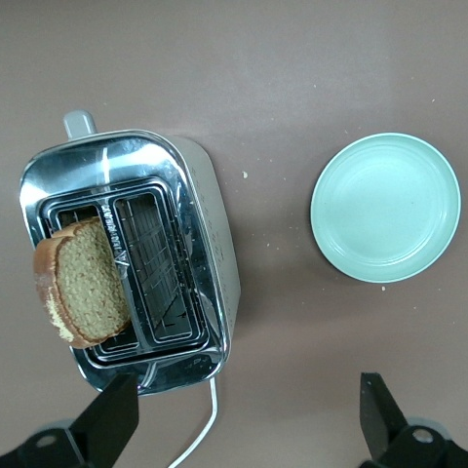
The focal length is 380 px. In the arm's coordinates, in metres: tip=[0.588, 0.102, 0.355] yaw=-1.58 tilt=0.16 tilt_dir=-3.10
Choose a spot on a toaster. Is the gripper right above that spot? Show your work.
Toaster: at (150, 185)
Spot straight below the gripper: (263, 219)
Gap right in the image: about -0.092 m
Gap up in the image: about 0.068 m
Image right, in the arm's axes = (cos(yaw), sin(yaw)) = (cos(-1.58), sin(-1.58)) = (-0.009, -1.000)
Image up, in the arm's axes = (-sin(yaw), cos(yaw)) = (1.000, -0.009)
Move = gap right * image right + gap up * image up = -0.092 * (-0.009, -1.000) + 0.068 * (1.000, -0.009) = (0.069, 0.091) m
Target = tip + move = (0.588, 0.102) + (0.069, 0.091) = (0.657, 0.193) m
Distance to move = sqrt(0.069^2 + 0.091^2) = 0.114 m
Lined up (within 0.02 m)? 0.114 >= 0.02, so no
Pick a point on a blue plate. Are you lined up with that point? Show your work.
Blue plate: at (386, 205)
Spot straight below the gripper: (263, 219)
Gap right in the image: about 0.167 m
Gap up in the image: about 0.016 m
Image right, in the arm's axes = (cos(yaw), sin(yaw)) = (cos(-1.58), sin(-1.58)) = (-0.009, -1.000)
Image up, in the arm's axes = (-sin(yaw), cos(yaw)) = (1.000, -0.009)
Move = gap right * image right + gap up * image up = 0.167 * (-0.009, -1.000) + 0.016 * (1.000, -0.009) = (0.014, -0.167) m
Target = tip + move = (0.588, 0.102) + (0.014, -0.167) = (0.602, -0.065) m
Distance to move = sqrt(0.014^2 + (-0.167)^2) = 0.168 m
Lined up (within 0.02 m)? 0.168 >= 0.02, so no
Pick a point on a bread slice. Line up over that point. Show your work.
Bread slice: at (77, 278)
Spot straight below the gripper: (263, 219)
Gap right in the image: about -0.152 m
Gap up in the image: about -0.004 m
Image right, in the arm's axes = (cos(yaw), sin(yaw)) = (cos(-1.58), sin(-1.58)) = (-0.009, -1.000)
Image up, in the arm's axes = (-sin(yaw), cos(yaw)) = (1.000, -0.009)
Move = gap right * image right + gap up * image up = -0.152 * (-0.009, -1.000) + (-0.004) * (1.000, -0.009) = (-0.003, 0.152) m
Target = tip + move = (0.588, 0.102) + (-0.003, 0.152) = (0.585, 0.254) m
Distance to move = sqrt((-0.003)^2 + 0.152^2) = 0.152 m
Lined up before moving (within 0.02 m)? 0.152 >= 0.02, so no
